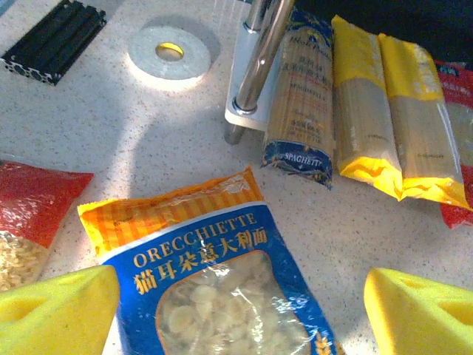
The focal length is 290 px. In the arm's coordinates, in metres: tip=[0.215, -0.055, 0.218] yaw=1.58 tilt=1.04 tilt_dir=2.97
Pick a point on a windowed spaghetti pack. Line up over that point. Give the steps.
Windowed spaghetti pack: at (299, 140)
Going straight down, the gripper lands at: (177, 324)
Error right in the image ~ 0.095 m
Error up in the image ~ 0.165 m
Image right, in the arm's axes = (cos(yaw), sin(yaw)) = (cos(1.58), sin(1.58)) = (-0.009, 1.000)
Image up, in the arm's axes = (-sin(yaw), cos(yaw)) = (-1.000, -0.009)
Move = error right * image right + error up * image up = 0.095 * (-0.009, 1.000) + 0.165 * (-1.000, -0.009) = (-0.166, 0.094) m
Goal = tip + move = (0.215, -0.055) + (-0.166, 0.094) = (0.049, 0.039) m
Distance to move = sqrt((-0.166)**2 + 0.094**2) = 0.191 m
Already lined up (within 0.02 m)? 0.191 >= 0.02, so no
